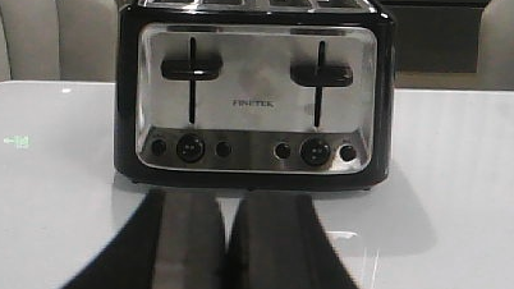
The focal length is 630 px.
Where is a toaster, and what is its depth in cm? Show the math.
Location: (256, 85)
Edges: (116, 79), (392, 89)
Size in the image = √((392 - 116)² + (89 - 79)²) = 276 px
Physical size ≈ 25.1 cm
Depth = focal length × physical size / size in the image = 630 × 25.1 / 276 = 57.3 cm
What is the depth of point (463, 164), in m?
0.682
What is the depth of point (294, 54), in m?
0.558
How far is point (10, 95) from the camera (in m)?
0.875
